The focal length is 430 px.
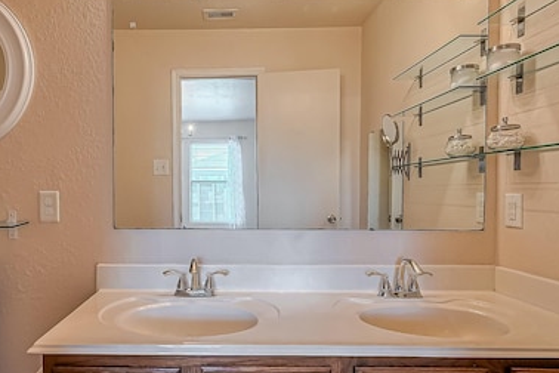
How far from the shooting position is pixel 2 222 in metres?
1.51

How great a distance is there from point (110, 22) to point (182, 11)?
0.29m

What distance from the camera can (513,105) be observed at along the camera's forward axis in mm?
1700

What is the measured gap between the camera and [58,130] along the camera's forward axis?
1.55m

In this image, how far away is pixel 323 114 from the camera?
1.71 metres

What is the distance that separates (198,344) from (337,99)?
3.52 feet

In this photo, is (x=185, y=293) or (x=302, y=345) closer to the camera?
(x=302, y=345)

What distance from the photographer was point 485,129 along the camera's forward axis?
5.83 feet

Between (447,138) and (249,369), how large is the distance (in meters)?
1.17

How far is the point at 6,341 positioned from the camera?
1.52 meters

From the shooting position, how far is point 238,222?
1661 mm

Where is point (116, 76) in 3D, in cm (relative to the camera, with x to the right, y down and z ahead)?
(-64, -43, 159)

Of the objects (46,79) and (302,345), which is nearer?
(302,345)

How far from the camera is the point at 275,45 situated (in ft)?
5.56

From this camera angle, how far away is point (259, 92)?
168 centimetres

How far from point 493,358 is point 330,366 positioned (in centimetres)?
41

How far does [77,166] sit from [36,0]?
0.66 metres

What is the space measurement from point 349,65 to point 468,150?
1.79 feet

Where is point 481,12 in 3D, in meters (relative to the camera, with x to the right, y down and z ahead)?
(0.74, -0.65, 1.78)

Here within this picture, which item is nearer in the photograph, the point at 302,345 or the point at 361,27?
the point at 302,345

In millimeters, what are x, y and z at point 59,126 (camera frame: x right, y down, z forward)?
(-861, -235, 1554)
